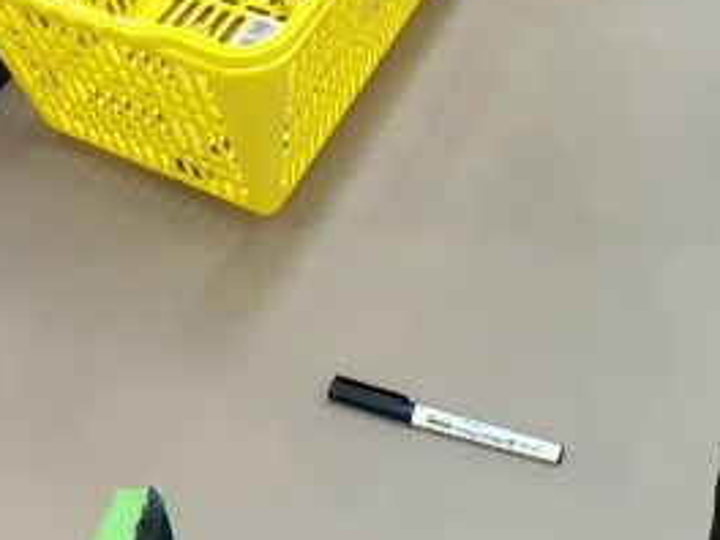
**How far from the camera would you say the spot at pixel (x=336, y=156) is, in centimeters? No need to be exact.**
66

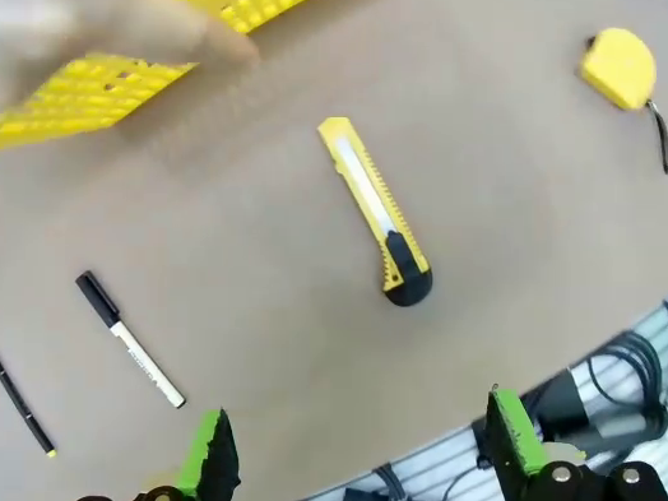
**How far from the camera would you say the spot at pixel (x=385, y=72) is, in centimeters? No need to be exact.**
32

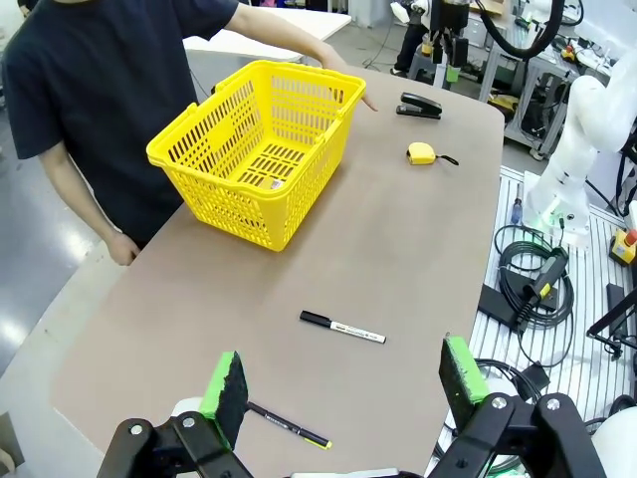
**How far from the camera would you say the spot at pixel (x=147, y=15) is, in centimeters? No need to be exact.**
54

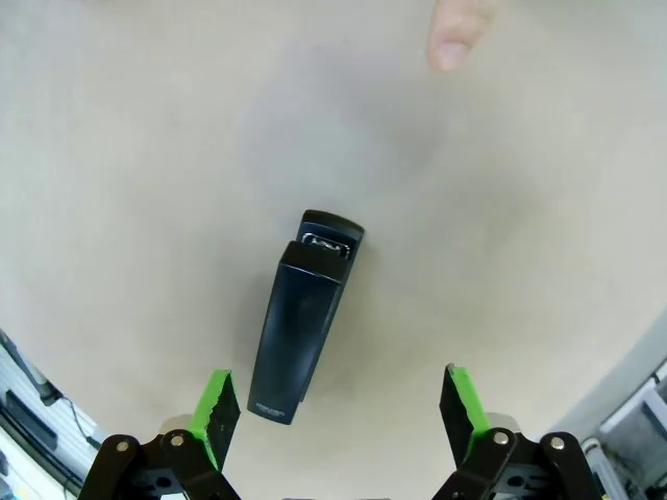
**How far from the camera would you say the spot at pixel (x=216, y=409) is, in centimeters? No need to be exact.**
11

